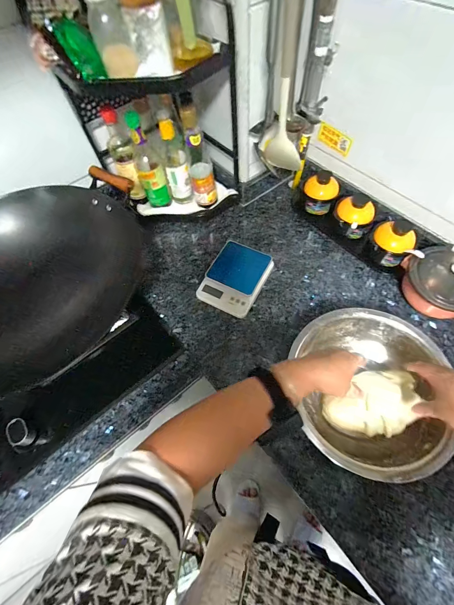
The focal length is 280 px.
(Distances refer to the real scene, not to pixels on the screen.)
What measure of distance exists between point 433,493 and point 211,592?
0.452 meters

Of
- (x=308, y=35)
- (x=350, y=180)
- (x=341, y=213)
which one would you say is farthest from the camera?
(x=350, y=180)

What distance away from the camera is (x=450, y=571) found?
1.415ft

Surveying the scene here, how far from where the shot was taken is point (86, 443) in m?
0.549

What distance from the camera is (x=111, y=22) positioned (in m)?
0.439

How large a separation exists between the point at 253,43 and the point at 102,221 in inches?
18.21

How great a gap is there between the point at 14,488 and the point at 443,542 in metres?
0.746

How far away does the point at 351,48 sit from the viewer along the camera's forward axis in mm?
605

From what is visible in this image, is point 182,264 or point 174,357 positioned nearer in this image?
point 174,357

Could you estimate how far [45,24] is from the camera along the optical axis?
19.13 inches

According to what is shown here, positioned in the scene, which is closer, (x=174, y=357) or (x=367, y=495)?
(x=367, y=495)

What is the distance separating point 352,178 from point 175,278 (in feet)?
1.855

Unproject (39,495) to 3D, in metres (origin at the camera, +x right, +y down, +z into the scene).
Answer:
(-0.340, 0.351, 0.509)

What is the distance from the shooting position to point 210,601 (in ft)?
0.723

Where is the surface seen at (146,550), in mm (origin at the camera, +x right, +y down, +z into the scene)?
(-62, 191, 215)

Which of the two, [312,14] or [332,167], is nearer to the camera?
[312,14]

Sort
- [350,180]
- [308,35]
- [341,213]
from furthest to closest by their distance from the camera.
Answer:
[350,180] → [341,213] → [308,35]

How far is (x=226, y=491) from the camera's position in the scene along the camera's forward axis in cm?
115.2

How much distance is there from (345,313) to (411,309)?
0.214 metres

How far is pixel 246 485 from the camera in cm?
117.6

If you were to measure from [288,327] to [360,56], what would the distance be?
0.614 m

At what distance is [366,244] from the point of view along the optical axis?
28.01 inches

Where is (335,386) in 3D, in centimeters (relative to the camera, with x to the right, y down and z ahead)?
(14.3, 11.1, 37.1)
